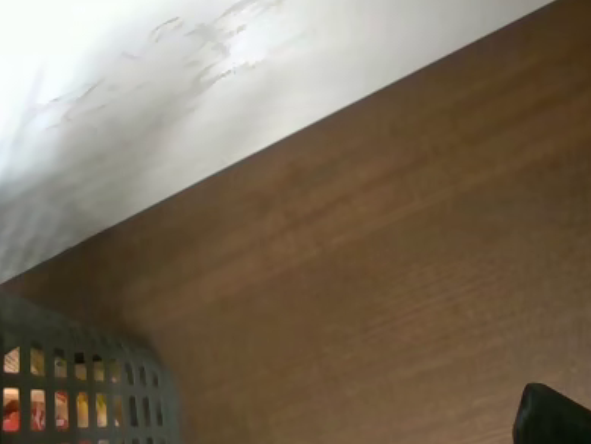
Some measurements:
[request] Tell me if the spot at pixel [126, 330] is farther away than the spot at pixel [281, 72].
[reply] Yes.
[request] Give the 3D distance separating the spot at pixel [436, 298] and the spot at pixel [281, 72]. I need it in m.
[reply] 0.259
[request] How far away from the viewer does the spot at pixel [578, 174] sit? I need it in m.
[reply] 0.453
[request] how far away is the spot at pixel [107, 370] from the camera in this shot
I need it in m.
[reply] 0.414
[request] If you measured straight from the spot at pixel [535, 139] to the spot at pixel [482, 178] with a ruler, what would you get? I need it in m.
[reply] 0.060
[request] How far away does the spot at pixel [535, 139] sit from the point where this was shot? I need it in m.
[reply] 0.476
[request] Give me the depth of the spot at pixel [436, 298]. I need it in m.
[reply] 0.459
